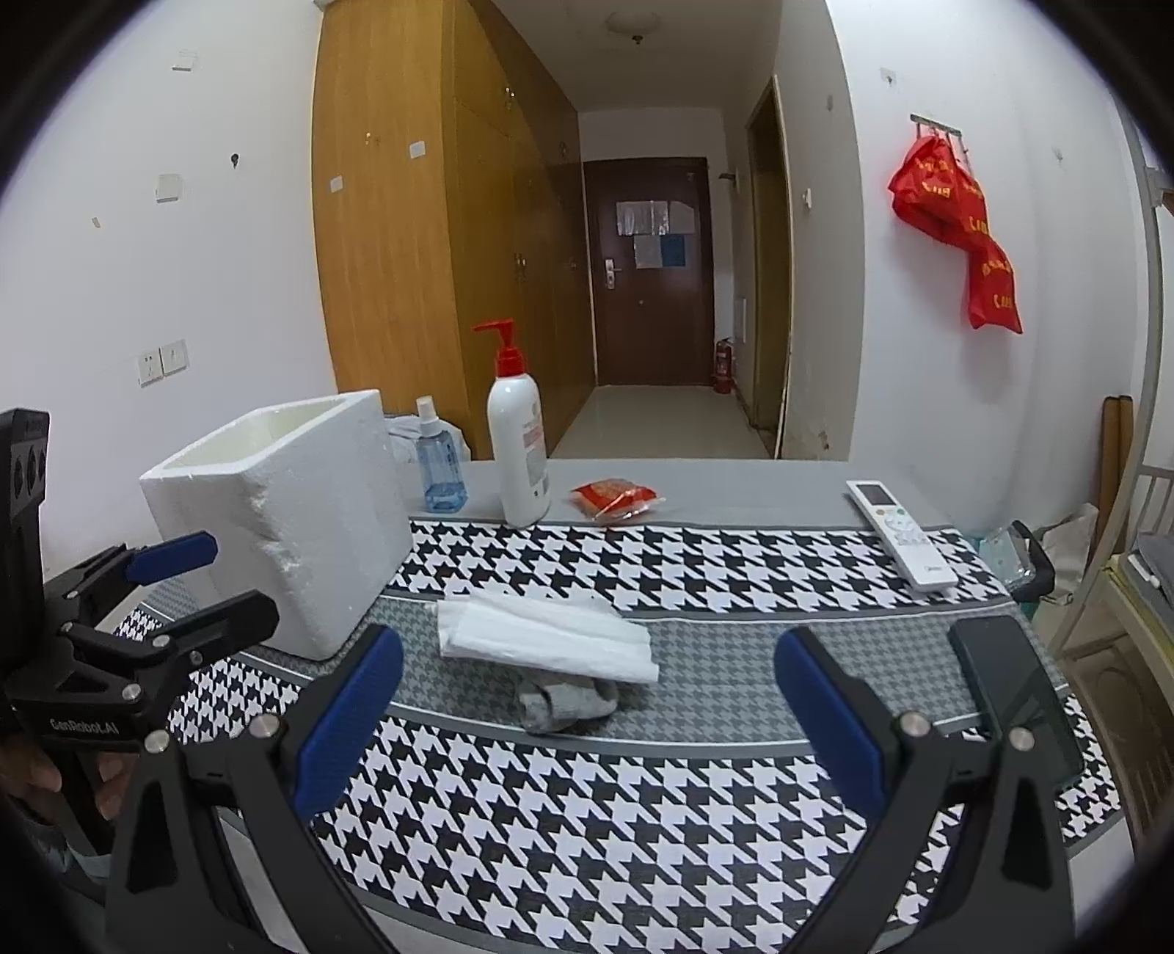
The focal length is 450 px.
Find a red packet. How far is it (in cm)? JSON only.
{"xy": [615, 497], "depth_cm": 43.5}
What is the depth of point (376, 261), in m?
1.299
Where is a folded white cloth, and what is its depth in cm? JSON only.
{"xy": [544, 635], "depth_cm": 24.4}
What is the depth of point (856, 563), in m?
0.347
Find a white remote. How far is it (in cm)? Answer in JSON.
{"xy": [899, 533], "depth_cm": 34.5}
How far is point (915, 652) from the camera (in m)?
0.247
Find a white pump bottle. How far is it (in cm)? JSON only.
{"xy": [518, 448], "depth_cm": 41.0}
